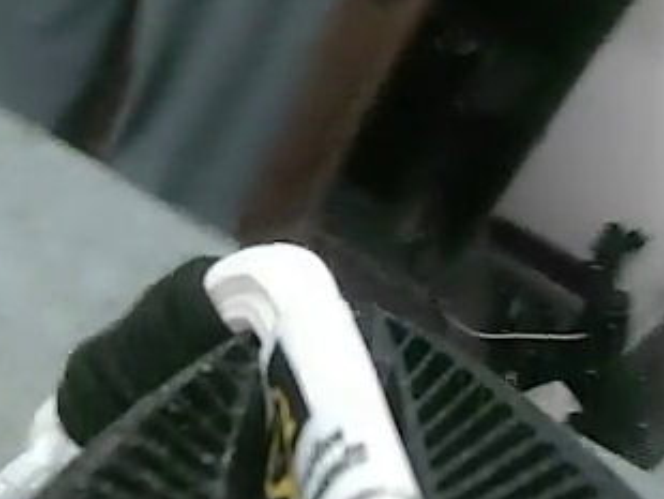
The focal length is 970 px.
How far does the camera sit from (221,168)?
1.083 metres

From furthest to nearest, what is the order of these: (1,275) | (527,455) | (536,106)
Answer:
(536,106)
(1,275)
(527,455)

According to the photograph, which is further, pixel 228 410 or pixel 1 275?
pixel 1 275

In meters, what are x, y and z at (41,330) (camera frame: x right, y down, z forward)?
(-0.138, 0.038, 0.481)

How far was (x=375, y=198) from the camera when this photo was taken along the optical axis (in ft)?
6.131

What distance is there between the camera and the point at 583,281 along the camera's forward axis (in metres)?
1.856

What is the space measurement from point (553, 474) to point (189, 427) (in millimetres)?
38

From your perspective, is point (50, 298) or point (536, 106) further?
point (536, 106)

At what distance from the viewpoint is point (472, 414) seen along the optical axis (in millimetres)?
108

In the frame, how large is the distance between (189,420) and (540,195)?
6.062 feet

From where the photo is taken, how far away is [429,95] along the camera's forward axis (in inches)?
65.34

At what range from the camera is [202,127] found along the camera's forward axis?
3.412 ft

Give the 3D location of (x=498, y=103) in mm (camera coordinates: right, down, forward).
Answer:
(286, -251, 1650)

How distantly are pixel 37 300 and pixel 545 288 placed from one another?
148.7cm

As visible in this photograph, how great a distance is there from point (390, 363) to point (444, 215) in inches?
68.58

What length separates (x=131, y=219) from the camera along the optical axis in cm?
55.6

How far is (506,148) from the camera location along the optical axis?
169.9 cm
